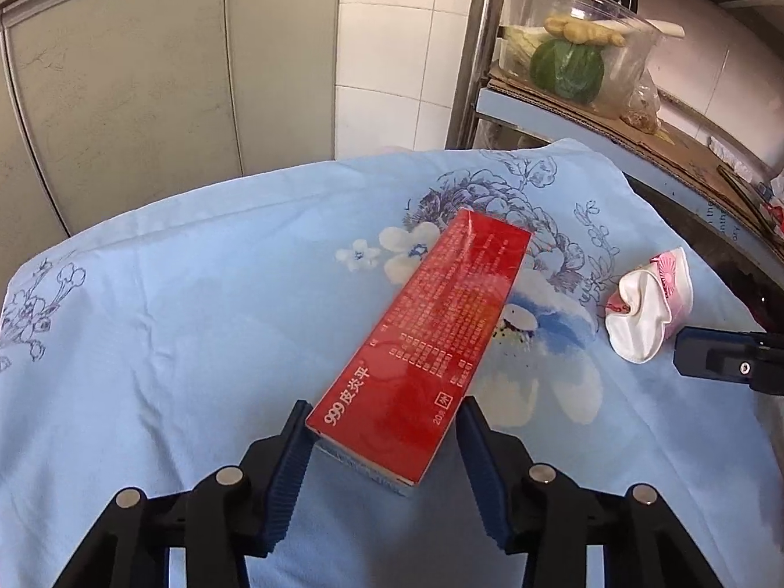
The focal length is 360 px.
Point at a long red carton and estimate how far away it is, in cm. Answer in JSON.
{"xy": [388, 409], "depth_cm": 11.2}
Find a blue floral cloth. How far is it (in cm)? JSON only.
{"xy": [161, 341], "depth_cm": 14.0}
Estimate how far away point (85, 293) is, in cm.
13.8
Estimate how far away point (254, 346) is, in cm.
14.6
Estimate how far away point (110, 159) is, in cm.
38.6
